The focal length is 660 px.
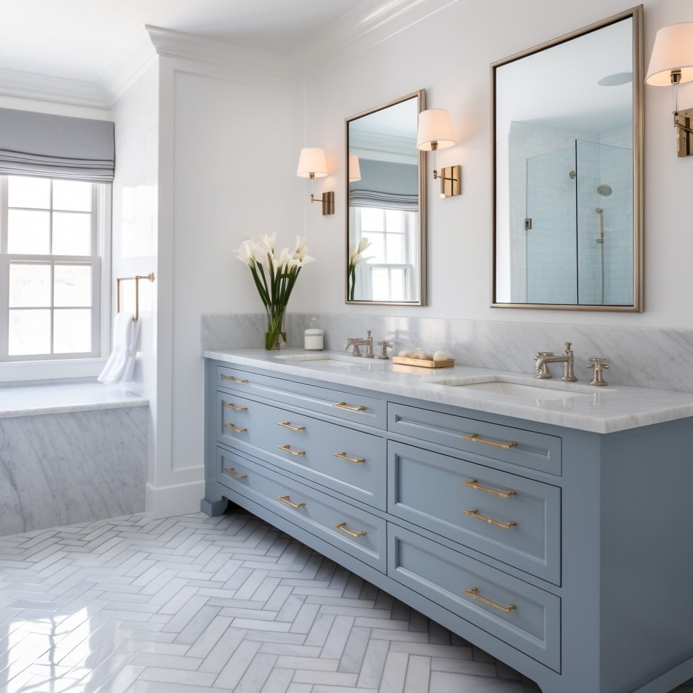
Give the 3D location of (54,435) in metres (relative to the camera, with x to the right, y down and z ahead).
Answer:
(-1.54, 0.47, 3.46)

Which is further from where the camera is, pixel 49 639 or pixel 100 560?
pixel 100 560

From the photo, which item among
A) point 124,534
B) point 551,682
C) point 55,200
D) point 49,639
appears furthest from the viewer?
point 55,200

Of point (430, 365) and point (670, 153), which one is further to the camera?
point (430, 365)

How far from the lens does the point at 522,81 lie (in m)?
2.56

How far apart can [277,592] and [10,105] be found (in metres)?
3.42

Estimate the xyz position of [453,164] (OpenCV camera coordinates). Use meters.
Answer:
(0.47, -0.80, 2.89)

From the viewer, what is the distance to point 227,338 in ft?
12.4

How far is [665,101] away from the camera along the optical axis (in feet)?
6.87

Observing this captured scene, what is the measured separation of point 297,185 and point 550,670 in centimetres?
302

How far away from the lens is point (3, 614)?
2.46 m

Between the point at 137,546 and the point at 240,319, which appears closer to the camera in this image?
the point at 137,546

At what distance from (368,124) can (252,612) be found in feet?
7.87

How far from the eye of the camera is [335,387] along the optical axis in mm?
2645

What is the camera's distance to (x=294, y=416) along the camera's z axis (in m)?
2.93

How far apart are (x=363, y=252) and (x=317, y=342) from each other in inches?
22.8

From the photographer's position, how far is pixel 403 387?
2.22 metres

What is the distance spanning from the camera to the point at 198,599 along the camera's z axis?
2605mm

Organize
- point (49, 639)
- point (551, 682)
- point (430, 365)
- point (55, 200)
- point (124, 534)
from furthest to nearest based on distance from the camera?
1. point (55, 200)
2. point (124, 534)
3. point (430, 365)
4. point (49, 639)
5. point (551, 682)

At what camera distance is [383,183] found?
3.29 m

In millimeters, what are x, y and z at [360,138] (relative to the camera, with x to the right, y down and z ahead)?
(73, -1101, 3471)

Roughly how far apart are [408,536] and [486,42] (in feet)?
6.58

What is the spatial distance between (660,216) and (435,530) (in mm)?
1261
